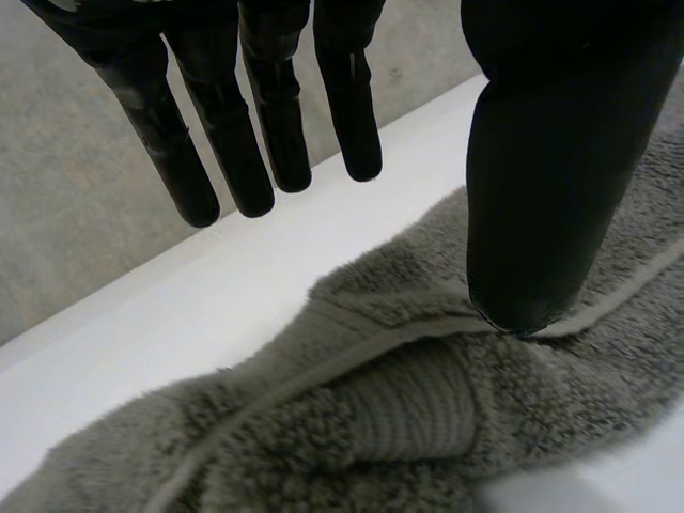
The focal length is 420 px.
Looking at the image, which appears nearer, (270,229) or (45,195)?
(270,229)

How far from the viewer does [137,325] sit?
39.7cm

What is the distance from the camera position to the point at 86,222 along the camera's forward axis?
0.599 m

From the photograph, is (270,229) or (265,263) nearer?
(265,263)

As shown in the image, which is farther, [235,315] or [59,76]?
[59,76]

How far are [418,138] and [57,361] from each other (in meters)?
0.487

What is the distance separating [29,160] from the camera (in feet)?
1.822

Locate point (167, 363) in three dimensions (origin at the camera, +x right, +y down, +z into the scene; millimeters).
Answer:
(-125, 74, 298)

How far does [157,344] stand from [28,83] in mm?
439

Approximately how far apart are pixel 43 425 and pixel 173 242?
38.4 cm

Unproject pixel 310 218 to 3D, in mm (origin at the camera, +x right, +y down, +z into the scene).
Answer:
(-35, -45, 457)

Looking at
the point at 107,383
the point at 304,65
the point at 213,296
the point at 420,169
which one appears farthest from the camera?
the point at 304,65

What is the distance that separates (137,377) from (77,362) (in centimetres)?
12.4

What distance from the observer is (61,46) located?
54.2 cm

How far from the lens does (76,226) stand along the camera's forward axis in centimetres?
59.5

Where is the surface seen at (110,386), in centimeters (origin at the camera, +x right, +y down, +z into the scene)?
(-17.1, 9.3, 30.7)

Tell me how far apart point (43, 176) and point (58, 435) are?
428mm

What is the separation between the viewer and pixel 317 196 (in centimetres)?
52.6

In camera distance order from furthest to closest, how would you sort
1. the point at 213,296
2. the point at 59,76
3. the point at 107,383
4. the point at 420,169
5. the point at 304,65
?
the point at 304,65 > the point at 59,76 > the point at 420,169 > the point at 213,296 > the point at 107,383

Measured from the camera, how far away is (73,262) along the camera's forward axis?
1.978 feet

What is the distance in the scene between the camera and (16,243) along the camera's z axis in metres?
0.571

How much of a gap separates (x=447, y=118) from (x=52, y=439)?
1.860 ft

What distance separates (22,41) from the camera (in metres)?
0.525
